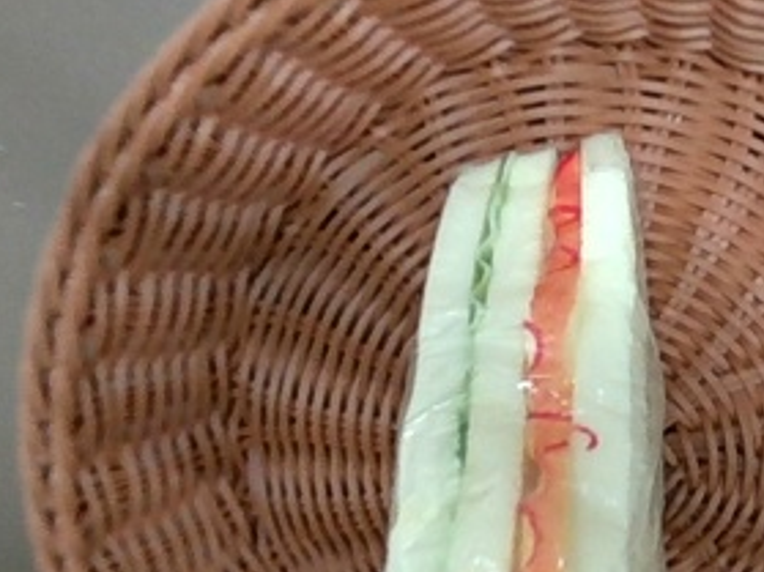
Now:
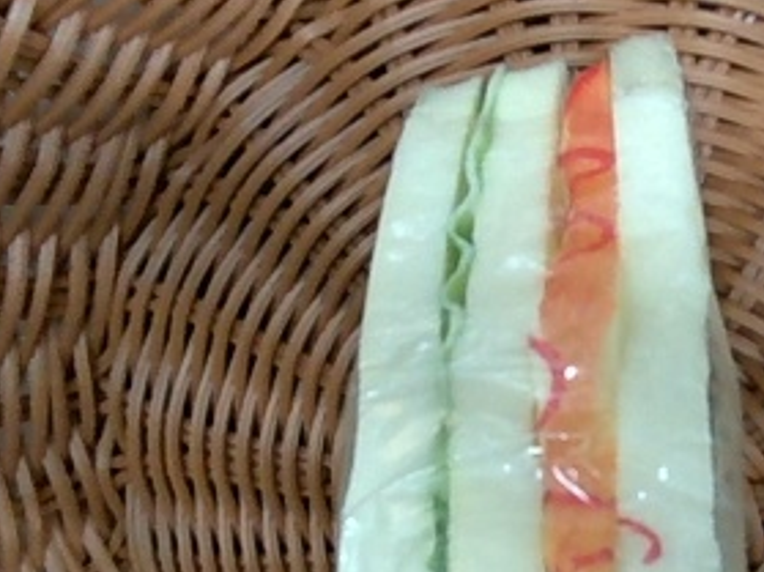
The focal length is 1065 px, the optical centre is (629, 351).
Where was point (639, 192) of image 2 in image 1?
[595, 233]
